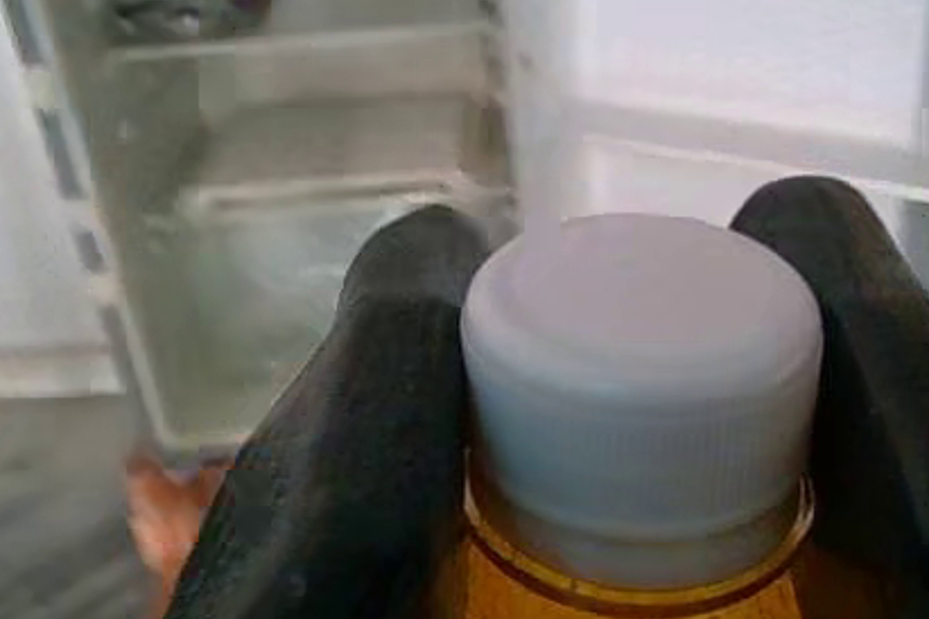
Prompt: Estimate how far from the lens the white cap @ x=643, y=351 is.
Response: The white cap @ x=643, y=351 sits about 6.6 cm away.

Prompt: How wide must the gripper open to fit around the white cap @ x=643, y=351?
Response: About 2.6 cm across.

